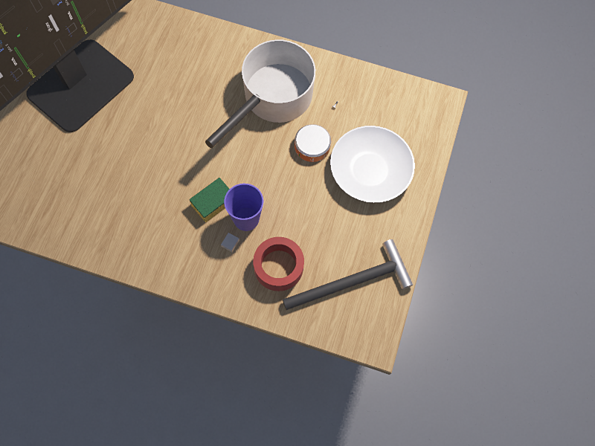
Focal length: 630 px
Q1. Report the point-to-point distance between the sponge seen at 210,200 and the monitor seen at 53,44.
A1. 0.47m

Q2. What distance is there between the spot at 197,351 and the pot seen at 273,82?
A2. 0.98m

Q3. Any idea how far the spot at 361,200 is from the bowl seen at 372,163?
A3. 0.12m

